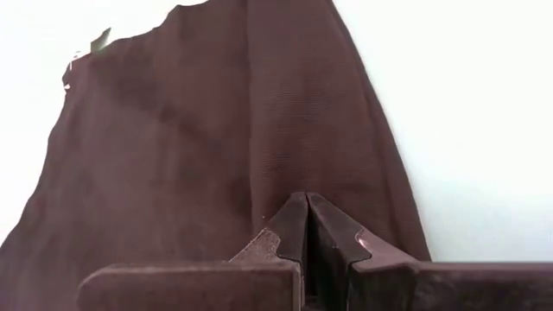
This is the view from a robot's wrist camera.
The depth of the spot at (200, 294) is 3.6cm.
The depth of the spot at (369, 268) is 5.2cm.
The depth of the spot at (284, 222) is 7.8cm.
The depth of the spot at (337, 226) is 7.6cm.
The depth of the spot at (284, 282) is 3.5cm.
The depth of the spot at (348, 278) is 5.9cm.
